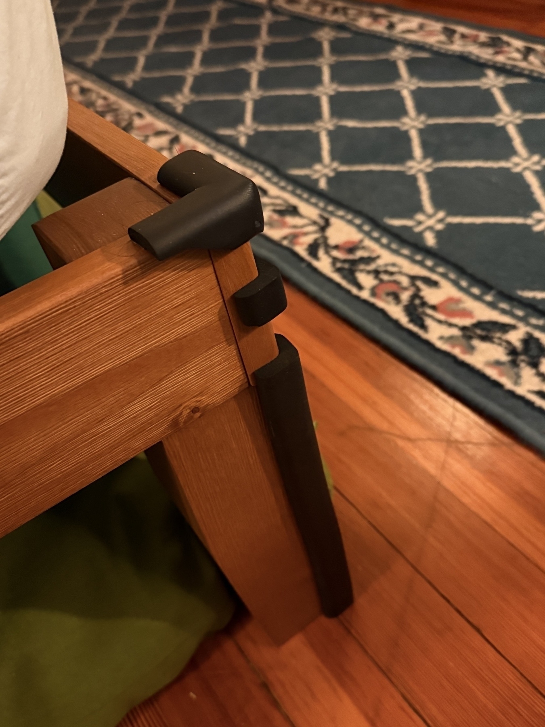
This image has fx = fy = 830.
- Could you tell me the width of the black padded corner protector at (x=303, y=474) in inches? A rough figure will do.
- ~1 inch
- Give me the depth of the black padded corner protector at (x=303, y=474). Give it in inches. A rough figure will do.
- ~21 inches
